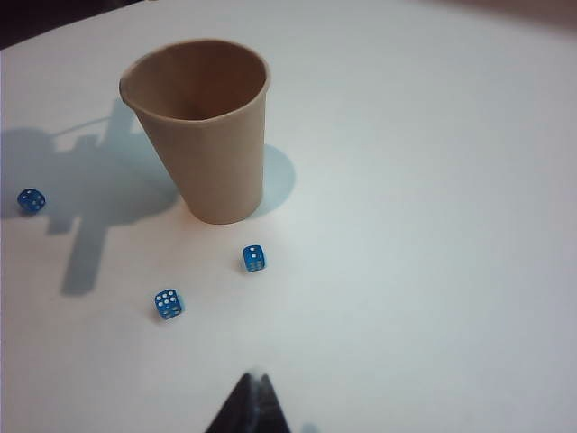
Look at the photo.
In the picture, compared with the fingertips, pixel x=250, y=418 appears lower.
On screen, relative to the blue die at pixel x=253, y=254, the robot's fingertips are lower.
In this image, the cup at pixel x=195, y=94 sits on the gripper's left.
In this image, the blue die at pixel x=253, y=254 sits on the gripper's left.
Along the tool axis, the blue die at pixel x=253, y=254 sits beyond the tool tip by 5 inches.
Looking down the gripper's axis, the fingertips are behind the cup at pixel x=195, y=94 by 8 inches.
